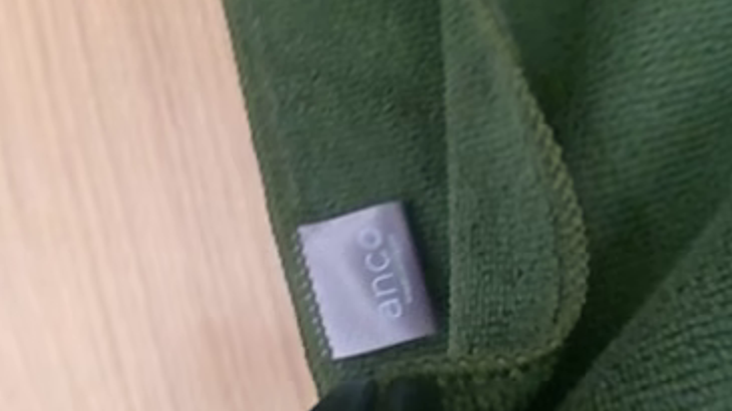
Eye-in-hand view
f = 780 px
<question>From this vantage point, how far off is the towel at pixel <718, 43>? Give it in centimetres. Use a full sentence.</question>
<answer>From the lens, the towel at pixel <718, 43> is about 19 centimetres away.</answer>
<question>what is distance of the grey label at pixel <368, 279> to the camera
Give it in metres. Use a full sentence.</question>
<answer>The grey label at pixel <368, 279> lies at roughly 0.18 metres from the camera.</answer>
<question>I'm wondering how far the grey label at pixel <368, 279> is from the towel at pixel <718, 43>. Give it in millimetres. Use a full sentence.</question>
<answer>The actual distance between the towel at pixel <718, 43> and the grey label at pixel <368, 279> is close to 102 millimetres.</answer>
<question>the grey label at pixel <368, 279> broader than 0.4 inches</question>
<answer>Yes.</answer>
